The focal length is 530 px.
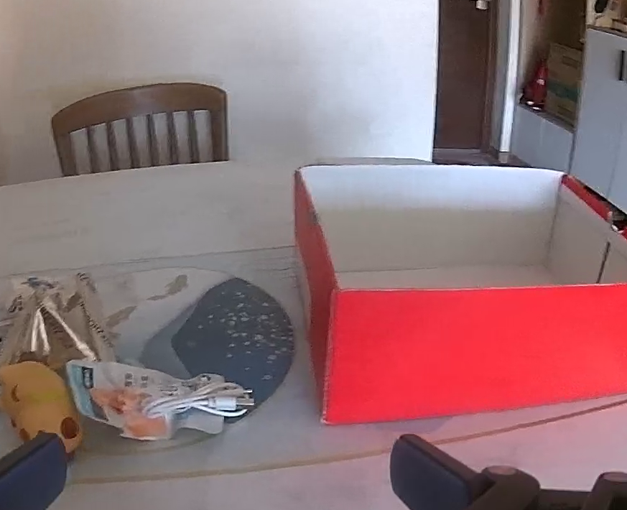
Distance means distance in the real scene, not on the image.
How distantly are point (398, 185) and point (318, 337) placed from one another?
0.198 meters

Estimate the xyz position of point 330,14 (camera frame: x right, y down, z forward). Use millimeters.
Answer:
(63, -651, 1353)

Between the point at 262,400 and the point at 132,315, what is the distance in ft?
0.534

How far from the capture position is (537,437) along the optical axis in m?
0.346

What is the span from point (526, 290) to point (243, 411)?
207 millimetres

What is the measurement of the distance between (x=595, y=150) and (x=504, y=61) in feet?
3.034

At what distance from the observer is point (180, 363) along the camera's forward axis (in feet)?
1.337

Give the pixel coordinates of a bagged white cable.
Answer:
[163,399]

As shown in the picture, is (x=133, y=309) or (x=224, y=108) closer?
(x=133, y=309)

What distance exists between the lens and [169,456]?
1.060ft

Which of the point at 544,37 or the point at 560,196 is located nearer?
the point at 560,196

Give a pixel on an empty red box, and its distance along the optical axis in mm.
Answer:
(488, 340), 329 mm

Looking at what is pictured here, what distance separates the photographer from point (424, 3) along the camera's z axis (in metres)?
1.378

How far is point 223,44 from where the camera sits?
134.0 cm

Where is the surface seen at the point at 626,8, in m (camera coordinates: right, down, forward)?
(1.659, -1.295, 2.213)

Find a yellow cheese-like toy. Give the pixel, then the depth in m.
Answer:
(38,396), 0.303 m

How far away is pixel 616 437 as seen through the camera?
0.343 metres

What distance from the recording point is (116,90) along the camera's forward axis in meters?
1.268

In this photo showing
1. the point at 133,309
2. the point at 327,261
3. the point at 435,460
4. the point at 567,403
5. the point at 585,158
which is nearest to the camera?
the point at 435,460

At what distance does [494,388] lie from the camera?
353 millimetres
